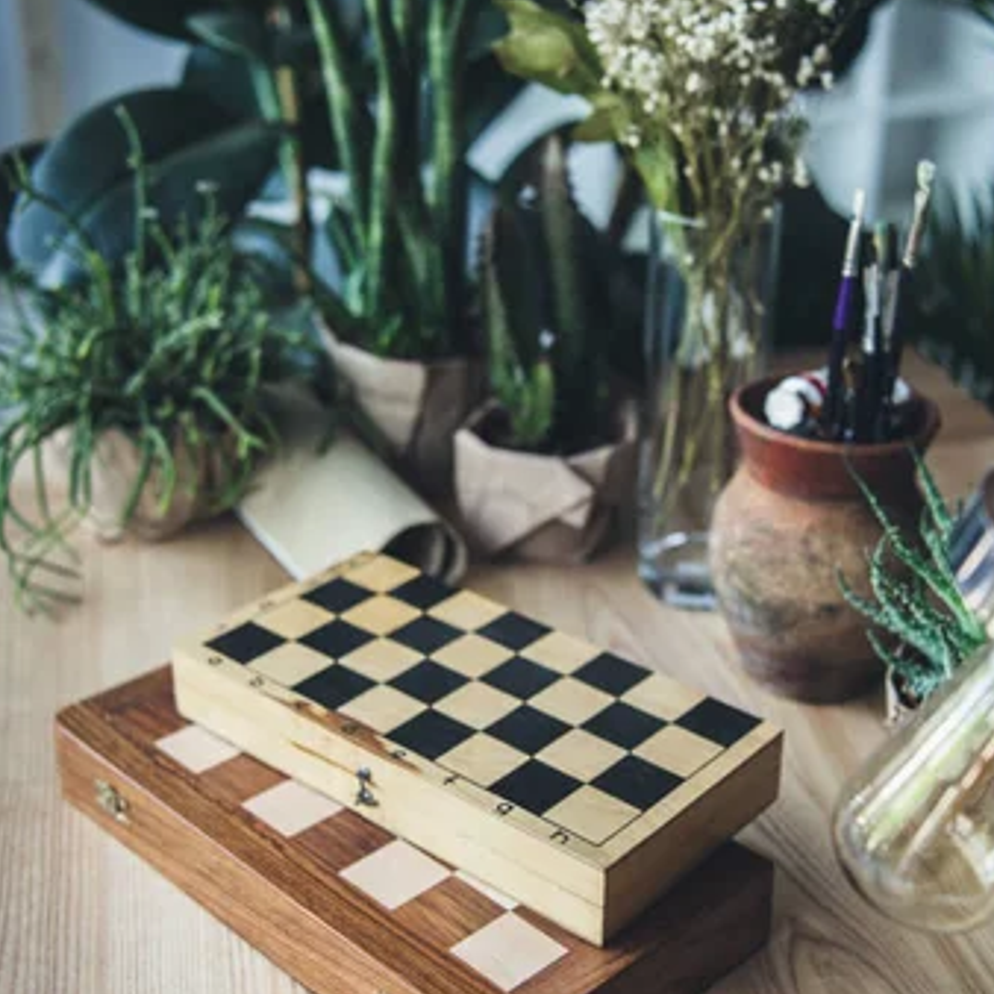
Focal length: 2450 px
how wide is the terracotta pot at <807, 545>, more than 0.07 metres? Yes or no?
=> yes
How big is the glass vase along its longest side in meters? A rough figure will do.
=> Probably 0.2 metres.
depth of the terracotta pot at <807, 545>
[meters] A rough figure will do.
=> About 1.3 metres from the camera.
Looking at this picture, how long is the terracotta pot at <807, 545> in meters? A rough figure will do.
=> around 0.2 metres
